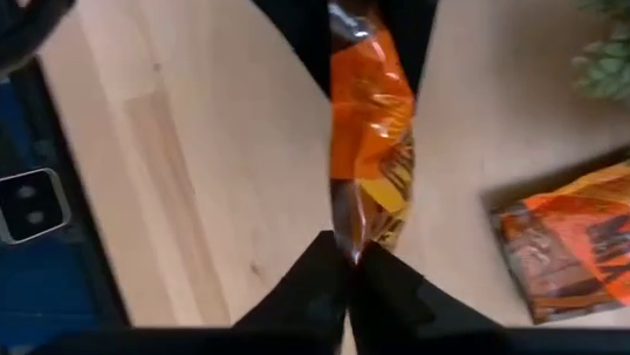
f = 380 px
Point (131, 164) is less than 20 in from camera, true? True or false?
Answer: true
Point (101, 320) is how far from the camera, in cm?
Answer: 30.7 cm
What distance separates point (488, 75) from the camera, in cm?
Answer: 19.3 cm
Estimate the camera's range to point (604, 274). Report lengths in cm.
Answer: 18.5 cm
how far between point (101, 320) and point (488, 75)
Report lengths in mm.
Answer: 334 mm
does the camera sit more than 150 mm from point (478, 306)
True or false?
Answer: true
